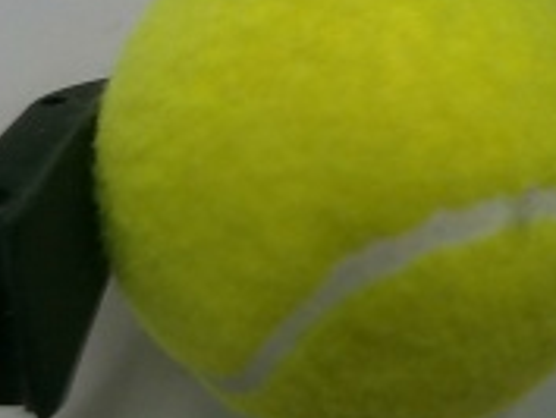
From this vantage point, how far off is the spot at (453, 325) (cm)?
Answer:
6.6 centimeters
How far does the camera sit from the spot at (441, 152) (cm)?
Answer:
6.2 centimeters
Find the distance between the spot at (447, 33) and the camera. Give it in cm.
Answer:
6.4 centimeters
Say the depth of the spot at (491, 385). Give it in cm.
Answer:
7.1 centimeters
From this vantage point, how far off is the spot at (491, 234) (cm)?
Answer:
6.4 centimeters
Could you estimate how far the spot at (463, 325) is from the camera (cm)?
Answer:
6.7 centimeters
